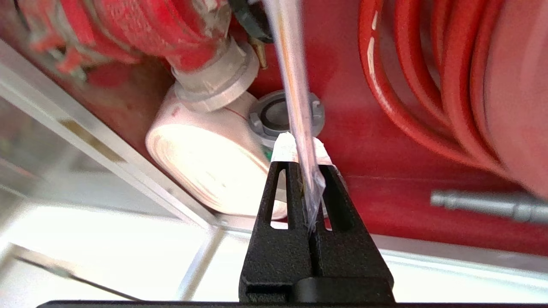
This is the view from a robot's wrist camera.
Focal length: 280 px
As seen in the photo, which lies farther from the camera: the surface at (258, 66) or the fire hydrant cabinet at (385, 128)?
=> fire hydrant cabinet at (385, 128)
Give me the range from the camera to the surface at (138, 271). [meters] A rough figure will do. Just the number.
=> 0.69
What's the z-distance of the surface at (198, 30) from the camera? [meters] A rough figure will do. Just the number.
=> 0.24
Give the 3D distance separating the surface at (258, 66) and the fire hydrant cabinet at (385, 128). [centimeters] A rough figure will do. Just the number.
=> 23
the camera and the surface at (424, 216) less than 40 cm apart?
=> No
